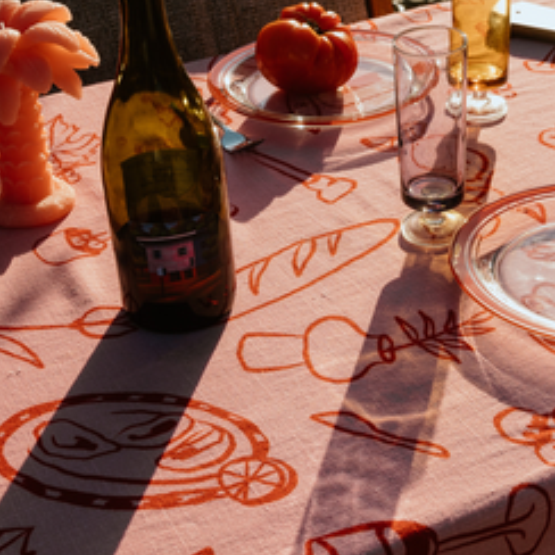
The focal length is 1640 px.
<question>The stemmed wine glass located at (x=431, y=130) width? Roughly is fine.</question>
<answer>About 0.05 m</answer>
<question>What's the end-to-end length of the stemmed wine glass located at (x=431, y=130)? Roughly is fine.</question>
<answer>About 0.16 m</answer>
